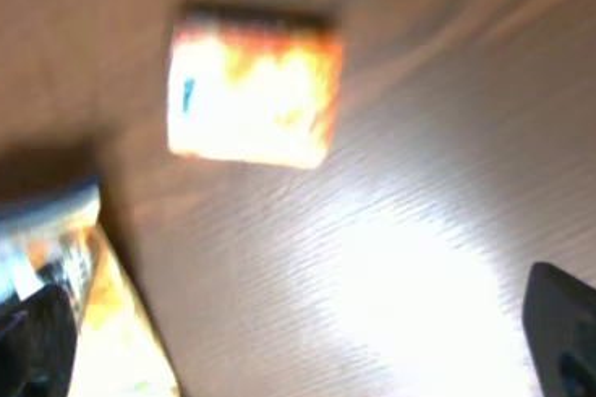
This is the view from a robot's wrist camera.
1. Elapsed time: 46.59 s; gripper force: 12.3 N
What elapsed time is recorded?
The recorded elapsed time is 46.59 s.
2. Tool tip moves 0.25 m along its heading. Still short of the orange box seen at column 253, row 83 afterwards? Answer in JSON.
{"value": false}
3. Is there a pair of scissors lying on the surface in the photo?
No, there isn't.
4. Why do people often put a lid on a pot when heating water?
A lid keeps heat in, so the water boils sooner.
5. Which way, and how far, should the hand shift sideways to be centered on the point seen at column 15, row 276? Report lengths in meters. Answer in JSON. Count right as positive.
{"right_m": -0.123}
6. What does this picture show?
A blurry view of a brown wooden-looking surface with a bright glare, a small orange and white item, another brightly coloured item at the left, and dark gripper tips at the edges.
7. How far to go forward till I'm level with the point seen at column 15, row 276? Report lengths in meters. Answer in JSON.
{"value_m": 0.115}
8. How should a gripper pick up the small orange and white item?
Gently, by its opposite sides.
